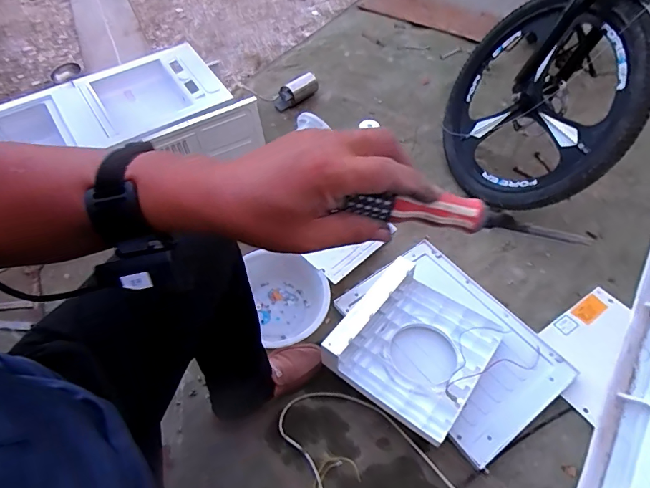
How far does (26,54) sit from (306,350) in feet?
6.92

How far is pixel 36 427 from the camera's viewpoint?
0.28 m

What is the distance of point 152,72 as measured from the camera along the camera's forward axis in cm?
121.4

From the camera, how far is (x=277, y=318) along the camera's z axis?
1.00 m

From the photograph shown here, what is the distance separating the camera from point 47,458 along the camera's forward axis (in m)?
0.27

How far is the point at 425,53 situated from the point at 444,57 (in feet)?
0.27

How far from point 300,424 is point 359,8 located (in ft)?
5.97

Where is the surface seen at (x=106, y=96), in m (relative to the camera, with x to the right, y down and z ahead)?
(-0.667, -0.449, 1.232)

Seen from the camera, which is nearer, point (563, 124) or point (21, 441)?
point (21, 441)

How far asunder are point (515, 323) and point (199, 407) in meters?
0.71

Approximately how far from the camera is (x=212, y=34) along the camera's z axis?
2007 millimetres

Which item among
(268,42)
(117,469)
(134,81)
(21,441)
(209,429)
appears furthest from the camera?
(268,42)

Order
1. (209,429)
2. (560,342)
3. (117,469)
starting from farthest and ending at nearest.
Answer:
(560,342)
(209,429)
(117,469)

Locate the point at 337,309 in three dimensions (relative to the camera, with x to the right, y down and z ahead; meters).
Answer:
(0.028, 0.153, 0.990)

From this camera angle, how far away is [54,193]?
0.909 feet

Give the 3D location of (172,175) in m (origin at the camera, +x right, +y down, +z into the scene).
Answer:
(-0.104, -0.047, 0.278)

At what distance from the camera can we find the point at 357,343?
916 mm

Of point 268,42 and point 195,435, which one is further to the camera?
point 268,42

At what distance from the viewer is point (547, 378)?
87.1 centimetres

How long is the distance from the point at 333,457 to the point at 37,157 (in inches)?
27.41

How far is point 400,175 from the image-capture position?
271mm

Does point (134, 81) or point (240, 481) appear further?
point (134, 81)

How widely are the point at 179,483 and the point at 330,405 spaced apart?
319 millimetres
